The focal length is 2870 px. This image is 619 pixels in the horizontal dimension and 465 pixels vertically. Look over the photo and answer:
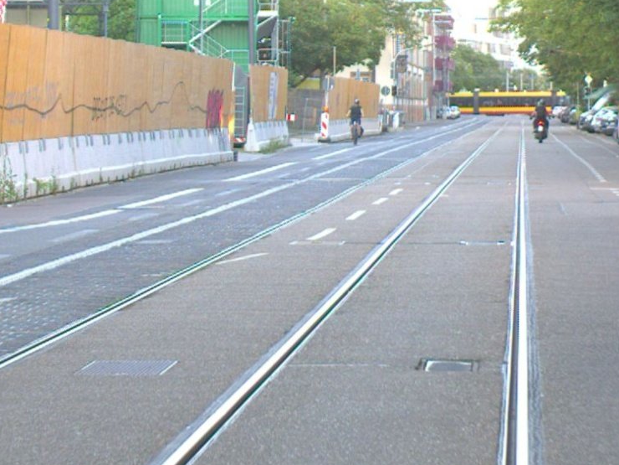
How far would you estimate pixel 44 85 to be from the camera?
163ft

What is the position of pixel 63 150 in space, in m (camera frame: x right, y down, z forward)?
(-4.44, -1.47, 51.57)

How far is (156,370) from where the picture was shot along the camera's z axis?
53.2ft

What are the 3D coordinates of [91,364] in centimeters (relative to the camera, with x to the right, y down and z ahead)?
(-127, 77, 1674)

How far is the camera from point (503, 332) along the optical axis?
62.4 feet

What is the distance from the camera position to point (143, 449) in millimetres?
12647

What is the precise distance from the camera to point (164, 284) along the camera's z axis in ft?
78.9

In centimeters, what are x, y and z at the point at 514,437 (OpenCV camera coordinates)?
(93, 92, 1301)

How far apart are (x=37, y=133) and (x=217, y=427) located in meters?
36.3

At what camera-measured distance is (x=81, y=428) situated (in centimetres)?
1345

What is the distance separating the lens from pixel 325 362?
16875 millimetres

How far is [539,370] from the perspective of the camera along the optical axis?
53.8 feet

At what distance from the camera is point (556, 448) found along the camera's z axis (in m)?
12.5

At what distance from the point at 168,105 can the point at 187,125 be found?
357cm
